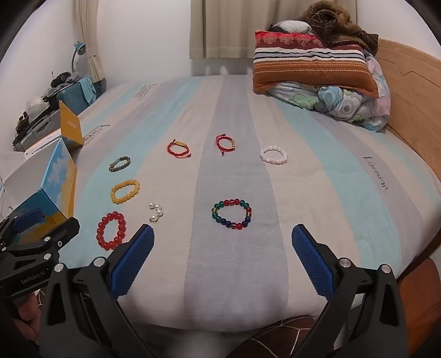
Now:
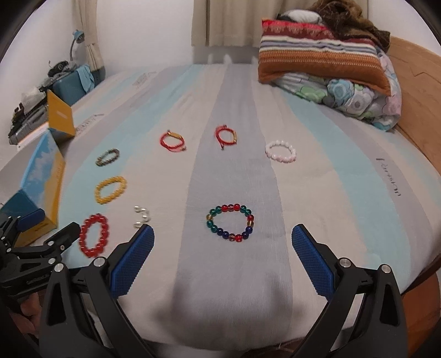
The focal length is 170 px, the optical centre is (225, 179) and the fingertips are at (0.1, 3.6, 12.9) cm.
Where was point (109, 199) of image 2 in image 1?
[124, 199]
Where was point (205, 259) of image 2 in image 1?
[212, 245]
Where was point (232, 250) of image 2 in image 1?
[234, 237]
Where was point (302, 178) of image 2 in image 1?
[294, 177]
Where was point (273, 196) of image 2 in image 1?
[268, 193]
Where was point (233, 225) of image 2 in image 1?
[234, 216]
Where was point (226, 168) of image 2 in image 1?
[227, 170]
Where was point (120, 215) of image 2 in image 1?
[135, 212]
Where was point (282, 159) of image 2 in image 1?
[275, 161]
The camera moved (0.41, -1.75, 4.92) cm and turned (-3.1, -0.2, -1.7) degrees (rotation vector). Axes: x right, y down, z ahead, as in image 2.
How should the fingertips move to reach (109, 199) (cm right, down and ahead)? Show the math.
Match in image 1: (124, 199)
Lens distortion: too large to triangulate
Depth ~ 25.2 cm
Right of the camera ~ -20.9 cm
Down from the camera ~ 3.5 cm
Offset = (right, down, depth) - fingertips = (-20.9, 3.5, 25.2) - (0.1, 3.6, 12.9) = (-21.0, -0.1, 12.3) cm
Between the fingers? no
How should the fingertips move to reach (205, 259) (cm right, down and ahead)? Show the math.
Match in image 1: (212, 245)
Lens distortion: too large to triangulate
Depth ~ 20.0 cm
Right of the camera ~ -2.5 cm
Down from the camera ~ 10.3 cm
Offset = (right, down, depth) - fingertips = (-2.5, 10.3, 20.0) - (0.1, 3.6, 12.9) = (-2.6, 6.7, 7.1) cm
Between the fingers? no
